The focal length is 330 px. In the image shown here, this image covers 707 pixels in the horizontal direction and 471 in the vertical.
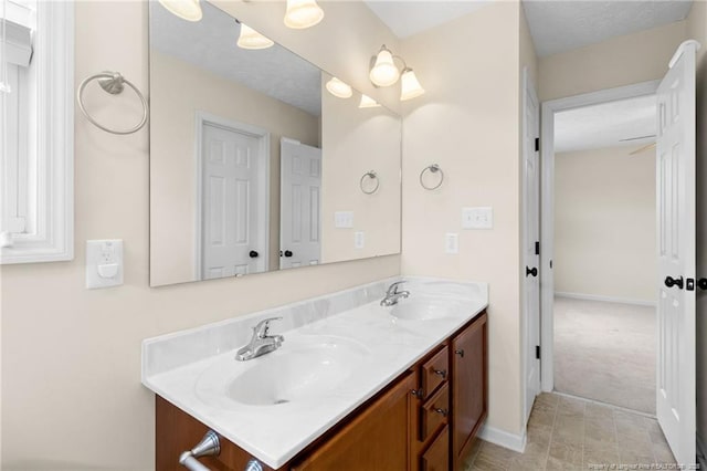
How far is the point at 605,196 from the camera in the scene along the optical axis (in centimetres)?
535

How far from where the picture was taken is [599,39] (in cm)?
230

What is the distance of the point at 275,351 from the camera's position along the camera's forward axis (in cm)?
116

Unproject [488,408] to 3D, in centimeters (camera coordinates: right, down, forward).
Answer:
(77, 98, 190)

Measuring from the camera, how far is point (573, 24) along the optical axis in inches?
83.7

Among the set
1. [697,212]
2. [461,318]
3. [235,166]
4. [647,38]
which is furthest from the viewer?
[647,38]

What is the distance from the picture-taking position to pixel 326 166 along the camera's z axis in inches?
63.8

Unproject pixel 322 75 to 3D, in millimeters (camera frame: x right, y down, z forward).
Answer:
(-149, -756, 1583)

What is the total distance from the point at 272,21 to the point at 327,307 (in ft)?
4.04

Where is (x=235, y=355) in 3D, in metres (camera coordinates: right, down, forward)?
(-0.39, 0.39, 1.10)

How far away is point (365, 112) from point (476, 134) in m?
0.65

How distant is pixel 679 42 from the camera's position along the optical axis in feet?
6.95

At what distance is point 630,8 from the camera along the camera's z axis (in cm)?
197

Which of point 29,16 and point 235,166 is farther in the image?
point 235,166

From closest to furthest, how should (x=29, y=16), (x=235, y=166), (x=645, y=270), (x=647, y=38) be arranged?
(x=29, y=16)
(x=235, y=166)
(x=647, y=38)
(x=645, y=270)

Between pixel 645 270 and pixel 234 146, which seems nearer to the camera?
pixel 234 146

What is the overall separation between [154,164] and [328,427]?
33.5 inches

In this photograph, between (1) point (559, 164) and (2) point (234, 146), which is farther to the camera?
(1) point (559, 164)

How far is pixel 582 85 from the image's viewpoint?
2.41 m

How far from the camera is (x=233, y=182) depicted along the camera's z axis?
1182mm

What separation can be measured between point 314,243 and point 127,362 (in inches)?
32.1

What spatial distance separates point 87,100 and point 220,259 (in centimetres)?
56

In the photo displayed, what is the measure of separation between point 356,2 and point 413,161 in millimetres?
933
